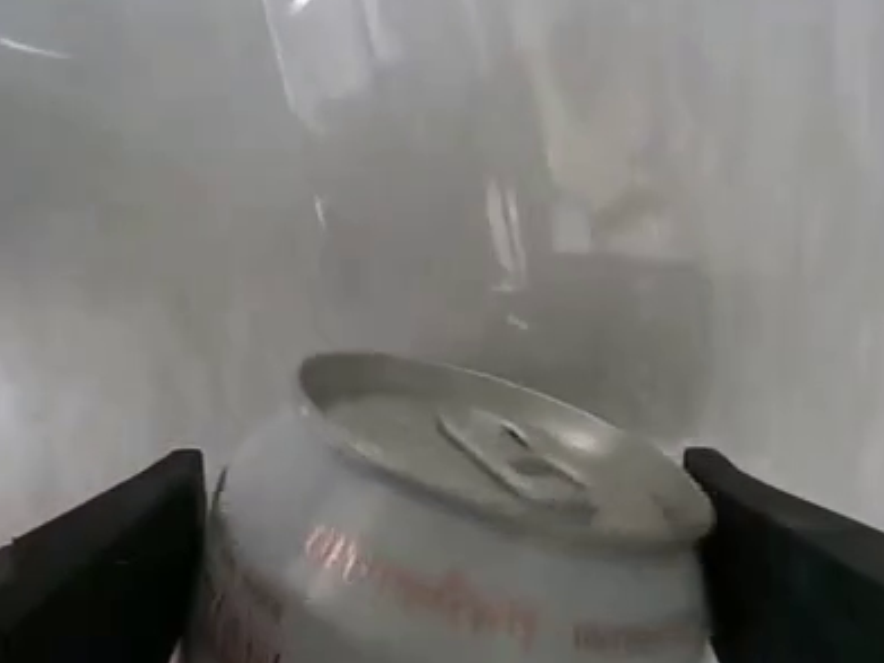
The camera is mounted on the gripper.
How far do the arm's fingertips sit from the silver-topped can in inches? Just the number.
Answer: 1.5
